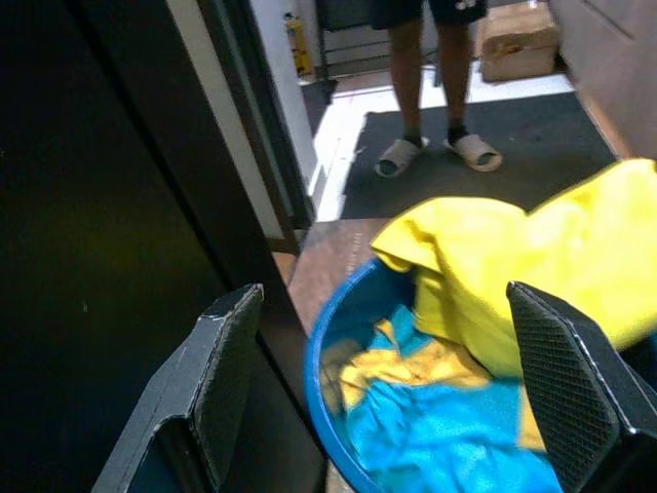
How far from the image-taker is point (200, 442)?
7.1 centimetres

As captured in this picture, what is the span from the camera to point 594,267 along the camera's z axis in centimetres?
36.2

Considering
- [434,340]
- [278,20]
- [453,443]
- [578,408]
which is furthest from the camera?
[278,20]

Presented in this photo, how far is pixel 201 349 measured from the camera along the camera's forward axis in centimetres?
8.0

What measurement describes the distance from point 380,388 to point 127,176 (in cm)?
32.4

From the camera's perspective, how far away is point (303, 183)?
1.29 m

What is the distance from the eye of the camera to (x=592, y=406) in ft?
0.24

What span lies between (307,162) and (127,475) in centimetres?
131.8

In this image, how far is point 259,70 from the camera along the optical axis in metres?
1.04

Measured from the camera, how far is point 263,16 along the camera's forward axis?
3.448 ft

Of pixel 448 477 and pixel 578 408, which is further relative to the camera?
pixel 448 477

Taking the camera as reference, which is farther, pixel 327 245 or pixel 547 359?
pixel 327 245

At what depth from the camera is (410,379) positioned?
45.4 cm

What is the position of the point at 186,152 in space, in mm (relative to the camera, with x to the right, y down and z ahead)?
(-122, -81, 350)

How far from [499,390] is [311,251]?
0.89 metres

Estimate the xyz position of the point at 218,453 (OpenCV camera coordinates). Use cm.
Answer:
(-2.1, 3.8, 7.9)

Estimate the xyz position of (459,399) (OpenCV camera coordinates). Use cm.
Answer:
(12.9, 15.1, 42.6)

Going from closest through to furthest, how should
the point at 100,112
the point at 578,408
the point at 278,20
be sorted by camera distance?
the point at 578,408, the point at 100,112, the point at 278,20

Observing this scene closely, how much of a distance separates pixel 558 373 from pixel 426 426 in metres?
0.38

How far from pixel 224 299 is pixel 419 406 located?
38.7cm

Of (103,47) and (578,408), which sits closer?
(578,408)

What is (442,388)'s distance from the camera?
0.44 m

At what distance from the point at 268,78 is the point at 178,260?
85.9cm
